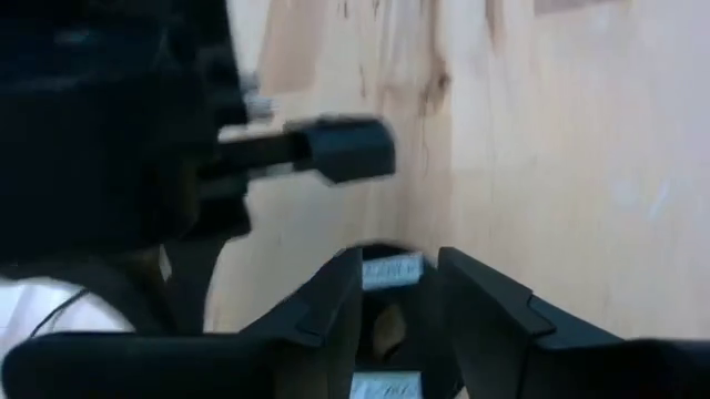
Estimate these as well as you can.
depth of the surface at x=691, y=183 (centimetres)	14
depth of the surface at x=49, y=298 (centimetres)	25
lens-to-surface at x=567, y=162 distance (centimetres)	16
spatial distance the surface at x=49, y=298 to the surface at x=435, y=169 (centimetres)	28
the surface at x=438, y=181 to the surface at x=567, y=162 dist (centimetres)	6
